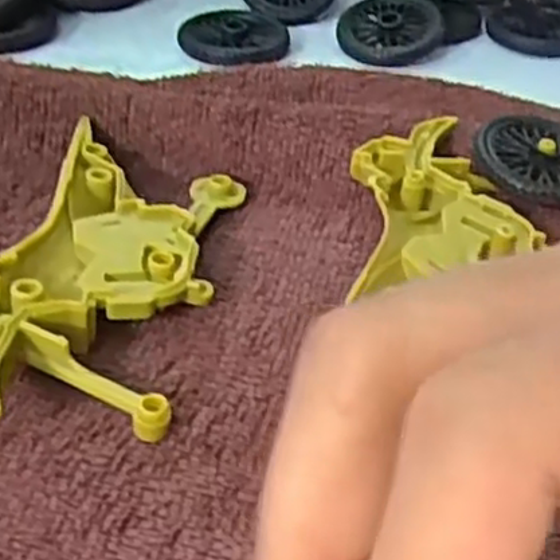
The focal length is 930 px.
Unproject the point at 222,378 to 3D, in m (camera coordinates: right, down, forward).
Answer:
(-0.012, 0.021, 0.198)

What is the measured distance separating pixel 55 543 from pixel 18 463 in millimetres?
21

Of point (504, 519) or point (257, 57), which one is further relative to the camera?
point (257, 57)

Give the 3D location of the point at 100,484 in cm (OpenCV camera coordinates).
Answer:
(-3.3, 3.8, 17.3)

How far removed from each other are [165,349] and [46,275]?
0.108ft

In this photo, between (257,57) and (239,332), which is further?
(257,57)

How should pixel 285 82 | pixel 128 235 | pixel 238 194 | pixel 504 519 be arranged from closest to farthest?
pixel 504 519 < pixel 128 235 < pixel 238 194 < pixel 285 82

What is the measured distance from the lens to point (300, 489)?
10.6cm

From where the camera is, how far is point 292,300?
0.723 feet

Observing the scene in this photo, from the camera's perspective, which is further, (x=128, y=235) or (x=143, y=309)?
(x=128, y=235)

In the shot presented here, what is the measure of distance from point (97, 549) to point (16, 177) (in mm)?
127

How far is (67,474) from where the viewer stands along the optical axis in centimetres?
17.5

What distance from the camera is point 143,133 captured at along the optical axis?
26.1cm

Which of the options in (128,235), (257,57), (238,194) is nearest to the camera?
(128,235)

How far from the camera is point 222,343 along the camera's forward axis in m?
0.21

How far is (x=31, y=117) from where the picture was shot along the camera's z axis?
0.871ft

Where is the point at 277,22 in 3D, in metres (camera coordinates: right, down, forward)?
(-0.001, -0.094, 0.347)

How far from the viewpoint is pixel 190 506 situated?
17.1cm

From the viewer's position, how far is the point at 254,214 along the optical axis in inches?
9.76

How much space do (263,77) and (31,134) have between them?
0.225 ft

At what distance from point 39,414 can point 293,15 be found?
0.21 metres

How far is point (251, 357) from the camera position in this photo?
203 mm

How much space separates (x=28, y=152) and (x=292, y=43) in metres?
0.12
